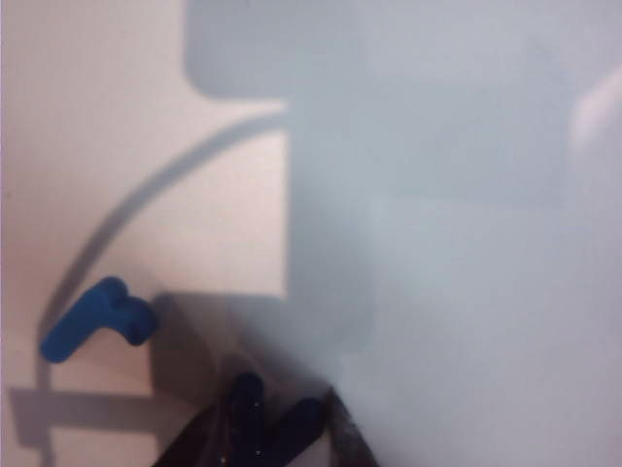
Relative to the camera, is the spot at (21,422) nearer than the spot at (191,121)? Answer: no
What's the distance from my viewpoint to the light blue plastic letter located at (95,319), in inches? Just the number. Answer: 3.8
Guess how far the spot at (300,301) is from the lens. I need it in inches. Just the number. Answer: 3.8
